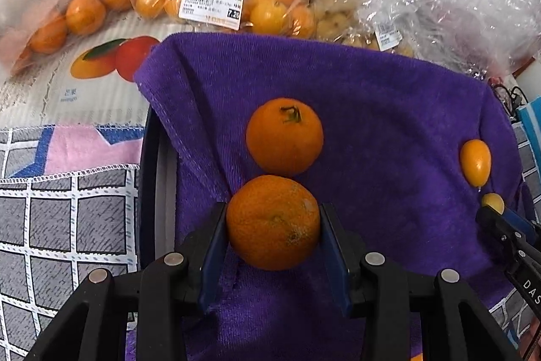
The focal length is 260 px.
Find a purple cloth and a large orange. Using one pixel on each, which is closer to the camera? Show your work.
Purple cloth: at (398, 118), depth ~ 19.3 cm
Large orange: at (271, 215), depth ~ 9.6 cm
Depths: 9.6 < 19.3
Closer to the camera: large orange
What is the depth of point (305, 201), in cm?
10.3
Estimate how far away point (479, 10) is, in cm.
16.0
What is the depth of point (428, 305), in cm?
6.0
